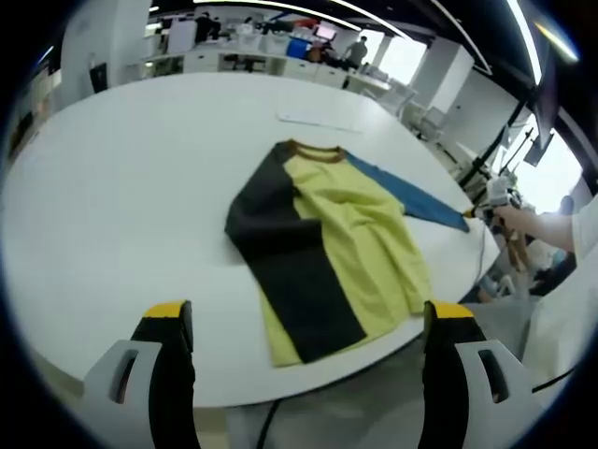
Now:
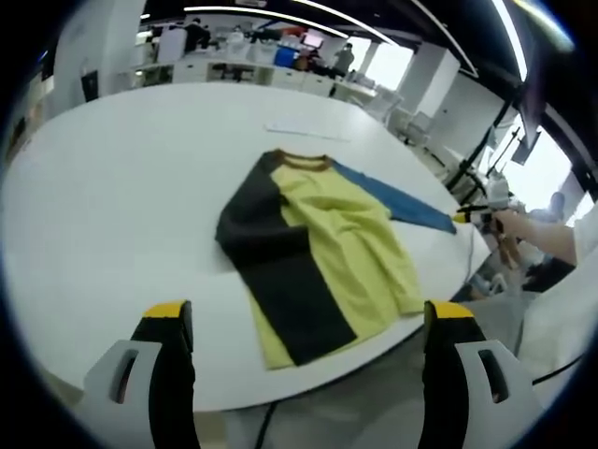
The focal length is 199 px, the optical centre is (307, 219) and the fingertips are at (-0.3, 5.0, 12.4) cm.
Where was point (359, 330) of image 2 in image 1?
[368, 328]
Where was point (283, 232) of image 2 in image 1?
[295, 225]
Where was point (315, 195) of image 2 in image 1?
[329, 188]
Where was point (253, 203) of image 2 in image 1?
[264, 194]
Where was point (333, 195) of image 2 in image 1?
[347, 188]
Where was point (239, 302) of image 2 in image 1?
[247, 297]
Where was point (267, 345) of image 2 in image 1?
[275, 342]
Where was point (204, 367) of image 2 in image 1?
[204, 365]
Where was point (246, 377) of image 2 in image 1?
[250, 375]
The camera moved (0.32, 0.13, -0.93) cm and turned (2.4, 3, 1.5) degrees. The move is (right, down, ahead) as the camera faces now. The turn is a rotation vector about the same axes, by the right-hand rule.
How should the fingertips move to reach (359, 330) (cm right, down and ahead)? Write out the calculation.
Same point in image 1: (368, 328)
Lens distortion: too large to triangulate
Depth ≈ 22.5 cm
Right of the camera ≈ 6.8 cm
Down from the camera ≈ 14.5 cm
From the fingertips = (right, down, depth) - fingertips = (6.8, 14.5, 22.5) - (-0.3, 5.0, 12.4) = (7.1, 9.5, 10.1) cm
Would the fingertips close on that exact spot? no
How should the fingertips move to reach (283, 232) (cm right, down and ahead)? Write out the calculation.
Same point in image 1: (295, 225)
Lens distortion: small
Corrected for the turn = (295, 225) rotated by (-2.4, -3, -1.5) degrees = (285, 234)
Disparity in x = 285 - 283 = 2 px, too small to triangulate
Depth ≈ 25.8 cm
Right of the camera = (x - centre x) * depth / focal length = (283 - 307) * 25.8 / 199 = -3.1 cm
Down from the camera = (y - centre y) * depth / focal length = (232 - 219) * 25.8 / 199 = 1.7 cm
From the fingertips = (right, down, depth) - fingertips = (-3.1, 1.7, 25.8) - (-0.3, 5.0, 12.4) = (-2.8, -3.3, 13.4) cm
Would the fingertips close on that exact spot? no
